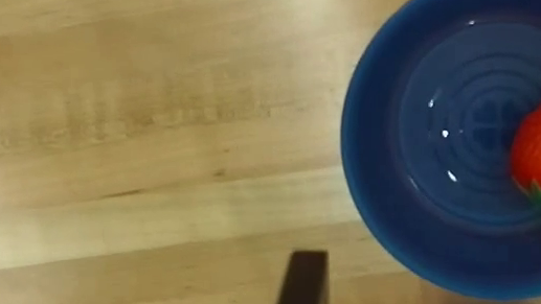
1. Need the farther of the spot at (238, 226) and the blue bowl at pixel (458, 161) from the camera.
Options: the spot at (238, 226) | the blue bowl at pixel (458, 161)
the spot at (238, 226)
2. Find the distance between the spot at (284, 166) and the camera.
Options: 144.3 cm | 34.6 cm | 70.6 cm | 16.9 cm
34.6 cm
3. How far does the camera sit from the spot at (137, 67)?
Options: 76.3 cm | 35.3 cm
35.3 cm
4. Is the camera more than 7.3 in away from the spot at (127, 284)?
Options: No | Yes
Yes
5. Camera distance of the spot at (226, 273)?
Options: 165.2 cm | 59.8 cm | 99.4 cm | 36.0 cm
36.0 cm
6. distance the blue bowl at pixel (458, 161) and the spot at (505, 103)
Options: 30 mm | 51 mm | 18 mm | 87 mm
30 mm
